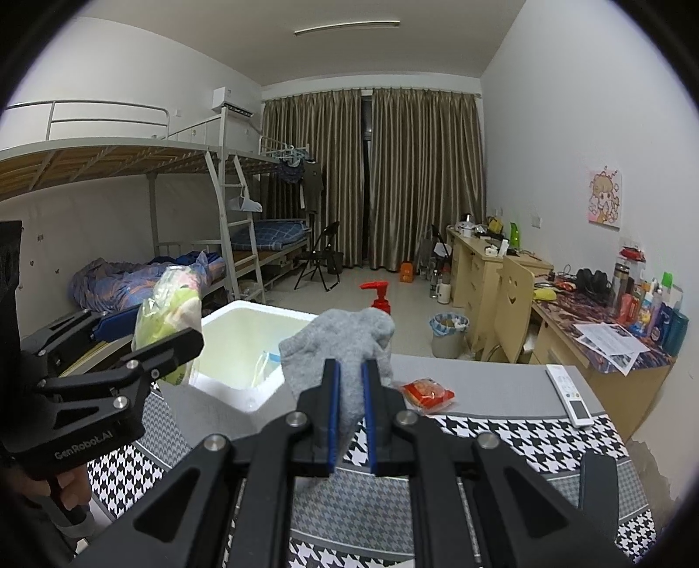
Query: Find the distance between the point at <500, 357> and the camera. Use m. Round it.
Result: 1.26 m
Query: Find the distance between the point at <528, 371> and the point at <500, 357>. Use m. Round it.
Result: 0.93 m
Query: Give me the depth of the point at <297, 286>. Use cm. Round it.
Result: 316 cm
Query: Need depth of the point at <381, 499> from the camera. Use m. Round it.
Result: 0.25 m
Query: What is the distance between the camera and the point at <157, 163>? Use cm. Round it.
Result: 160 cm
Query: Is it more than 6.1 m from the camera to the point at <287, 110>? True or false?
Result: false
